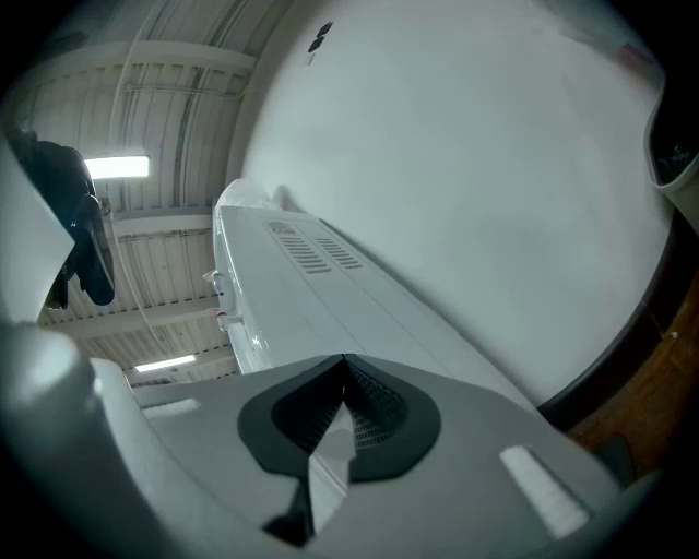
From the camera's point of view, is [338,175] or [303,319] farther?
[338,175]

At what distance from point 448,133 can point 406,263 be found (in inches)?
11.17

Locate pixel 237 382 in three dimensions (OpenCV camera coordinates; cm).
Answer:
(-5.0, 5.1, 6.0)

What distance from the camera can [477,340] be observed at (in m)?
0.246

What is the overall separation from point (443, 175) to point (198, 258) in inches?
118.47

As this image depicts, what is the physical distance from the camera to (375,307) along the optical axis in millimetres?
216

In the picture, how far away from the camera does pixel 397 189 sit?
1.087 feet

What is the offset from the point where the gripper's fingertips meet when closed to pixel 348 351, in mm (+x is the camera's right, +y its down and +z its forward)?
(10, 21, 42)

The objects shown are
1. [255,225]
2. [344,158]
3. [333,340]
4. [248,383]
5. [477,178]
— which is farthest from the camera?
[344,158]

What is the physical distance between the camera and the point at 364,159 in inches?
14.90

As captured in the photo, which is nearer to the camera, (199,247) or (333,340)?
(333,340)

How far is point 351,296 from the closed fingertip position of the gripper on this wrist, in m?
0.116

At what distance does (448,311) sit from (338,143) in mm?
543

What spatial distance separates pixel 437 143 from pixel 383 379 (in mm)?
398

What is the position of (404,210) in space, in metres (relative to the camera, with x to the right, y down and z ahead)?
(0.124, -0.133, 0.326)

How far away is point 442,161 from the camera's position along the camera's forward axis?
0.841ft

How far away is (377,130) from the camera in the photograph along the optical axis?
0.341m

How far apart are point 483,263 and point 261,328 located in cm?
33.3

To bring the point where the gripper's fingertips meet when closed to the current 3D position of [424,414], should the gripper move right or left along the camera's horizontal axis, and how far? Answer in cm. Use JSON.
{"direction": "right", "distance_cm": 3.6}

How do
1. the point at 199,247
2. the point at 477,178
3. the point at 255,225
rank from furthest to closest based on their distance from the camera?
1. the point at 199,247
2. the point at 255,225
3. the point at 477,178

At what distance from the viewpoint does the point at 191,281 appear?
211.5cm

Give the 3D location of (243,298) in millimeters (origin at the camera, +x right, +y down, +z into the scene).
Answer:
(-107, 26, 155)

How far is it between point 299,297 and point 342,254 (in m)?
0.184

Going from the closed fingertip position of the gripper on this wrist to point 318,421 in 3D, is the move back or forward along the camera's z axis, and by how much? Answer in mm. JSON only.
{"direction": "back", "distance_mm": 31}

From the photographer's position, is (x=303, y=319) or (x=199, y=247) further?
(x=199, y=247)

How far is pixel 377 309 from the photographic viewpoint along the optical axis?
21.4cm

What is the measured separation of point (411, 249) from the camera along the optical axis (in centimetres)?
32.7
